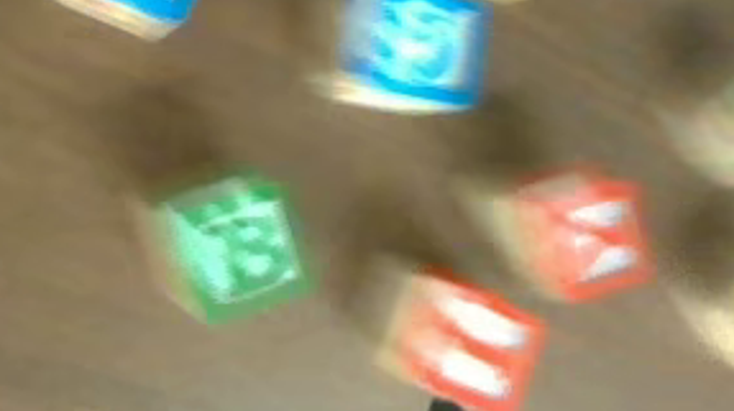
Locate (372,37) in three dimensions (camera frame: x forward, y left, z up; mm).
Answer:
(221, -1, 45)

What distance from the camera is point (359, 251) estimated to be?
254 mm

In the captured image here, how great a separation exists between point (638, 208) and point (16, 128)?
0.665 feet

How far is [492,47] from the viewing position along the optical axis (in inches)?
10.58

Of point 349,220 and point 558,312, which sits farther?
point 558,312

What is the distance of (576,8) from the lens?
281mm

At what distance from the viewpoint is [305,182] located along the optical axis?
0.805 ft

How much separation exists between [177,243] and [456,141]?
0.10 metres

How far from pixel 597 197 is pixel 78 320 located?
0.494ft

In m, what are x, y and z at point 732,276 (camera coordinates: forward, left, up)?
(0.312, -0.126, -0.025)

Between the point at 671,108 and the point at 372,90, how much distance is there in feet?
0.41

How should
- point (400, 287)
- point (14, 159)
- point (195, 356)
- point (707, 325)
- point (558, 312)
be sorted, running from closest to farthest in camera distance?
1. point (14, 159)
2. point (195, 356)
3. point (400, 287)
4. point (558, 312)
5. point (707, 325)

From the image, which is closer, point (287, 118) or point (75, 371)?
point (75, 371)

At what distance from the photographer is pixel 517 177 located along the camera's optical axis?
0.28 m

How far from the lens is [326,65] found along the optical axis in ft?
0.81

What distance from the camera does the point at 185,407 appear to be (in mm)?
234

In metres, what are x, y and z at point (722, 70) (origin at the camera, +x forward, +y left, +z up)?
(0.306, -0.122, 0.048)

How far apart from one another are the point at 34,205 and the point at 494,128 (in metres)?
0.14

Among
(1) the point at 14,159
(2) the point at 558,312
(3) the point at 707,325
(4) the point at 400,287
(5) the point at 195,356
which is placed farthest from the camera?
(3) the point at 707,325

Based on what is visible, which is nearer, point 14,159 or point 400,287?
point 14,159

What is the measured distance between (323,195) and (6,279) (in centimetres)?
9.3

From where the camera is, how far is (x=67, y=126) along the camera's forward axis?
0.711ft

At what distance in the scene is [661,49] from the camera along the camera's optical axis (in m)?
0.30
